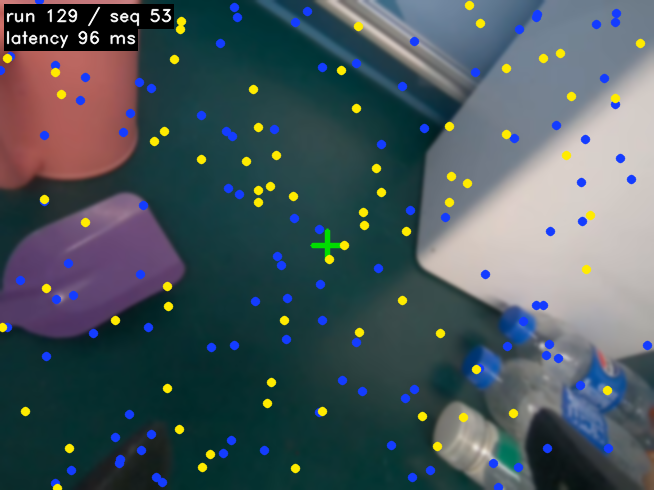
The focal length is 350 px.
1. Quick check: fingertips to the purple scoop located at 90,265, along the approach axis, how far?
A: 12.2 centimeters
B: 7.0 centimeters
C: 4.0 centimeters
A
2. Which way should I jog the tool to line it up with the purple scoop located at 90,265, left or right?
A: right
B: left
B
